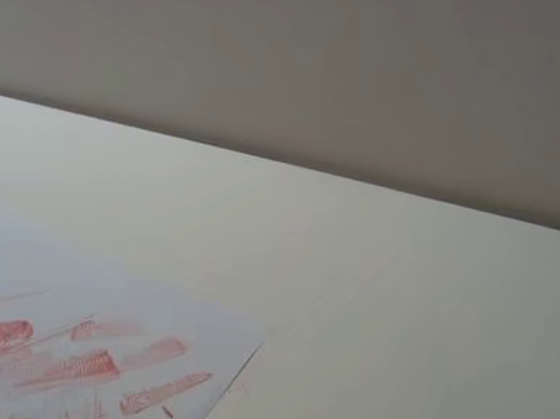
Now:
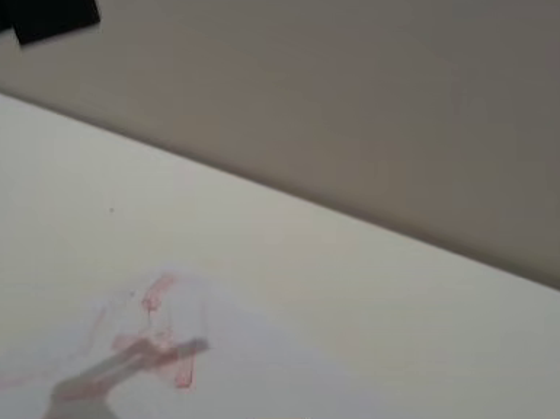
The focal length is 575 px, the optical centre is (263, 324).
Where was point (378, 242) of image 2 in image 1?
[89, 129]
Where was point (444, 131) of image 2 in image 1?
[125, 14]
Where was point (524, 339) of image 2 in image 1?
[212, 193]
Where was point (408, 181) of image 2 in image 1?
[107, 68]
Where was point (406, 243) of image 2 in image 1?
[115, 129]
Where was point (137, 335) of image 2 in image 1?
out of view
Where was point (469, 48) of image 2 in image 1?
out of view
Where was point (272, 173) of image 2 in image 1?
out of view
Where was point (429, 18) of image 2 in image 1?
out of view
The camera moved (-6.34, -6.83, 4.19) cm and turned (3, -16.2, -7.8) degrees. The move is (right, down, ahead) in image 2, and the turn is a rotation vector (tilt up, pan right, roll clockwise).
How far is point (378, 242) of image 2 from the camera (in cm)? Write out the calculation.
Match in image 1: (89, 129)
Lens distortion: small
Without the rotation = (89, 129) rotated by (-3, 16.2, 7.8) degrees = (282, 159)
Disparity in x = 282 - 378 = -96 px
Pixels from centre = 282 - 263 = 19 px
Depth = (focal length * move right - pixels from centre * move ahead) / disparity = (575 * (-6.34) - 19 * 4.19) / (-96) = (-3645.5 - 79.61) / (-96) = -3725.11 / (-96) = 38.8 cm
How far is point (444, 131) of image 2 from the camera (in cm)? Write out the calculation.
Match in image 1: (125, 14)
Lens distortion: small
Without the rotation = (125, 14) rotated by (-3, 16.2, 7.8) degrees = (330, 52)
Disparity in x = 330 - 444 = -114 px
Pixels from centre = 330 - 263 = 67 px
Depth = (focal length * move right - pixels from centre * move ahead) / disparity = (575 * (-6.34) - 67 * 4.19) / (-114) = (-3645.5 - 280.73) / (-114) = -3926.23 / (-114) = 34.4 cm
